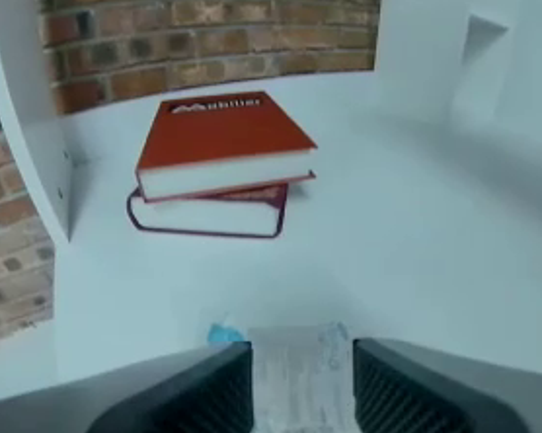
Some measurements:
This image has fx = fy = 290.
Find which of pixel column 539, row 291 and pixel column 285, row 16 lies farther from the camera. pixel column 285, row 16
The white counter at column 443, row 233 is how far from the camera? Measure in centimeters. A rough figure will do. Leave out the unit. 30
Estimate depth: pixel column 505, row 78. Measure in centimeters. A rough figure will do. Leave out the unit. 61
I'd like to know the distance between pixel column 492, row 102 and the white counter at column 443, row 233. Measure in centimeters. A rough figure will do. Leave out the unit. 63
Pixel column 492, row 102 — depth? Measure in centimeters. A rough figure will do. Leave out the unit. 65
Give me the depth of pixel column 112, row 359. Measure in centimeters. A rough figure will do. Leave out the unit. 20
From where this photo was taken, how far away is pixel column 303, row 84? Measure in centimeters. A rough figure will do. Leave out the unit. 60
